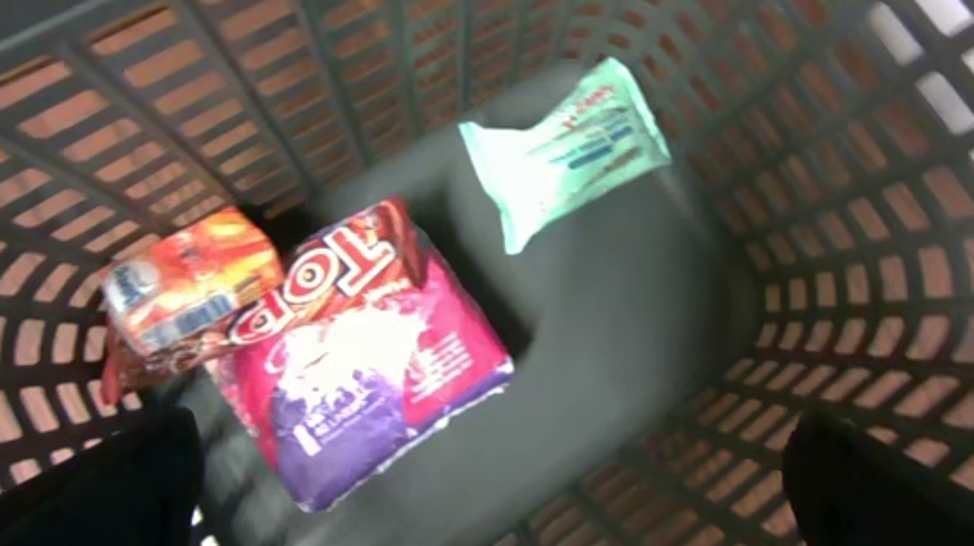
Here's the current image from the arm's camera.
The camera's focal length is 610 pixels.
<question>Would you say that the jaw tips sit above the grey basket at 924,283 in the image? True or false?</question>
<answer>false</answer>
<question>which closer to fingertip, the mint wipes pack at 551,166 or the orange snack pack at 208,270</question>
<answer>the orange snack pack</answer>
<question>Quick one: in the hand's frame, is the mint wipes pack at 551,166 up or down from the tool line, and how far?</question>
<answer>2.3 inches down</answer>
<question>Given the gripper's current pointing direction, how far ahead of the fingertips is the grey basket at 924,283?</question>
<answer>roughly 6.5 inches</answer>
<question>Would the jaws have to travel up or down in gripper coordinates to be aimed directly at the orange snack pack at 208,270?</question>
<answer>down</answer>
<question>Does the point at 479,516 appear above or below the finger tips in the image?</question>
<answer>below</answer>
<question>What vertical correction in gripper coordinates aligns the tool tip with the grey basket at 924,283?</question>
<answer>2.8 inches down</answer>
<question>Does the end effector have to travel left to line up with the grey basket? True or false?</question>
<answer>false</answer>
